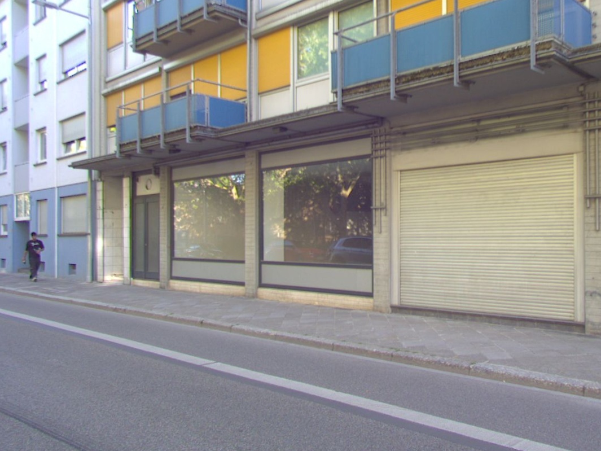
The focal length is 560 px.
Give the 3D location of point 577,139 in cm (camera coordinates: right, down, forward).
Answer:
(403, -122, 782)

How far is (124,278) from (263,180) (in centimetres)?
697

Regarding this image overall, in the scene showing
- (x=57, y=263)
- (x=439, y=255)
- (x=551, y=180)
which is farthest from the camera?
(x=57, y=263)

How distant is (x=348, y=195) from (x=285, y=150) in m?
8.90

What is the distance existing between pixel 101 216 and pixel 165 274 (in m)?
4.33

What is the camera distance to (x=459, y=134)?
9.20 metres

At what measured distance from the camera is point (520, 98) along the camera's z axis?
8.39 metres

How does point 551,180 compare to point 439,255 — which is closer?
point 551,180

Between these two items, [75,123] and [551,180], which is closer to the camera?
[551,180]

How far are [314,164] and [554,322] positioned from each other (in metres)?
5.91

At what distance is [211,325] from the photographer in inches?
405

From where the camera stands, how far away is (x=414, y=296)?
32.7 ft

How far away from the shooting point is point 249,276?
13.4 metres

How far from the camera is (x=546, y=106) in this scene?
8033mm

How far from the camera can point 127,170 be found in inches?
707

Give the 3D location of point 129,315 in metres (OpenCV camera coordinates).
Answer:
(-3.68, 1.92, 12.76)

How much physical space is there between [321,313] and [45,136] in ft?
54.5

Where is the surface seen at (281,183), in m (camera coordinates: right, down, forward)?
(-0.42, -0.99, 13.75)

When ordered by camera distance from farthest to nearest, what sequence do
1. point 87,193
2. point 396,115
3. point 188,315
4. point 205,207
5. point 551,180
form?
point 87,193, point 205,207, point 188,315, point 396,115, point 551,180

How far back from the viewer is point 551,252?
8.10 metres

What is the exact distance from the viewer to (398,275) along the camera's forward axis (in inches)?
405

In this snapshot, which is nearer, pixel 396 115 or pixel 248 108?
pixel 396 115

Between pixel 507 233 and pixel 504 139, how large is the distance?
1.47 metres
